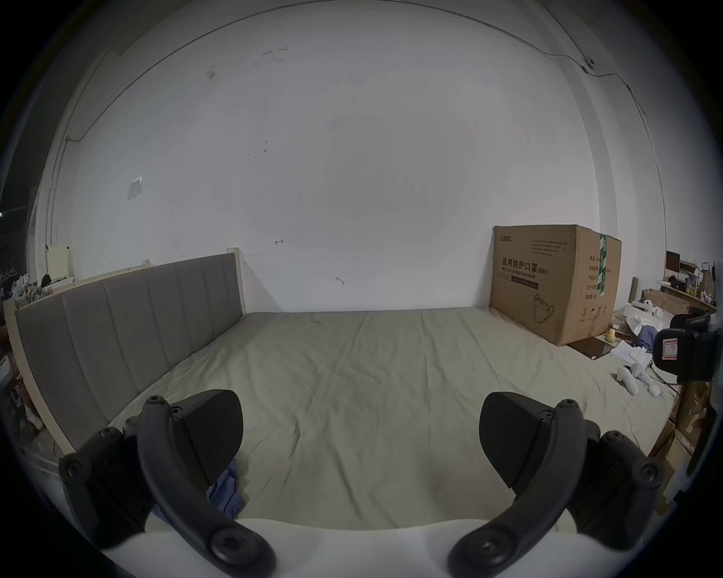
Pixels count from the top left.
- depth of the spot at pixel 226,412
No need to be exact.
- Roughly 0.07 m
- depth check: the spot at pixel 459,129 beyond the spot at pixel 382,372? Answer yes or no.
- Yes
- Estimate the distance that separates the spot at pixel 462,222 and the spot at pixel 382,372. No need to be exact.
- Roughly 0.96 m
